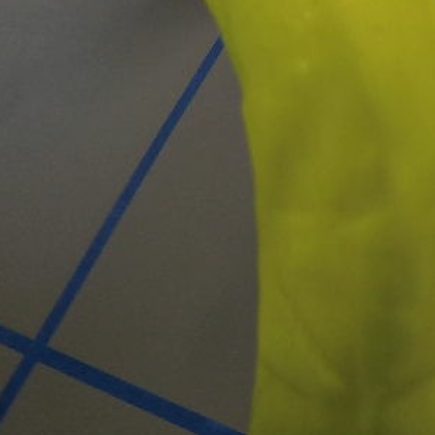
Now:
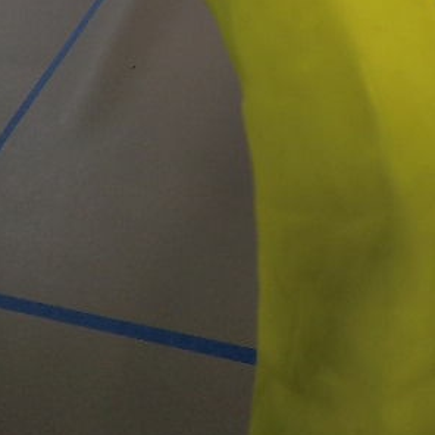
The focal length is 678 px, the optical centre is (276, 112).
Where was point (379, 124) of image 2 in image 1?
moved
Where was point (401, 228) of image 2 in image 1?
moved
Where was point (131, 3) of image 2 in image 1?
out of view
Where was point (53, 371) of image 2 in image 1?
out of view
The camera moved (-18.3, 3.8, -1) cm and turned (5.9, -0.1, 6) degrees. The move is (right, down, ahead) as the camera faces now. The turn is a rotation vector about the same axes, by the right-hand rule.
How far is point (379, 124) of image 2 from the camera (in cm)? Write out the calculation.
Same point in image 1: it moved, so can't triangulate
Estimated depth ≈ 10.5 cm
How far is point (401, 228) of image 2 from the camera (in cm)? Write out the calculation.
Same point in image 1: it moved, so can't triangulate
Estimated depth ≈ 10.7 cm
